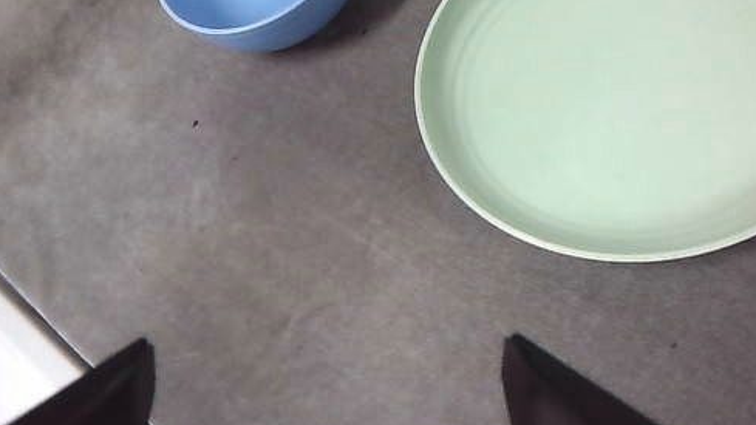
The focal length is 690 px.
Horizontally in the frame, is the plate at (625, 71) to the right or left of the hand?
right
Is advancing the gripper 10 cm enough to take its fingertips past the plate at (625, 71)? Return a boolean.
false
